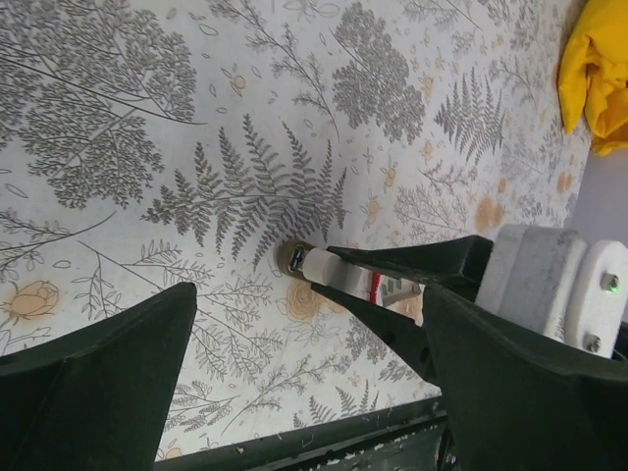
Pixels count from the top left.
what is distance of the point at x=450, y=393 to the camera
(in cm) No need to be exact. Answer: 11 cm
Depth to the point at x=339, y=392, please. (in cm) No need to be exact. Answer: 35 cm
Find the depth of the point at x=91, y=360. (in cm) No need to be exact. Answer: 8 cm
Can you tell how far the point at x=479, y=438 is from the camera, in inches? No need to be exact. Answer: 4 in
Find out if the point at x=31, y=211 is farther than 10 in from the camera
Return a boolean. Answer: False
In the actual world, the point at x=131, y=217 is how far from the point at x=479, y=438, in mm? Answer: 187 mm
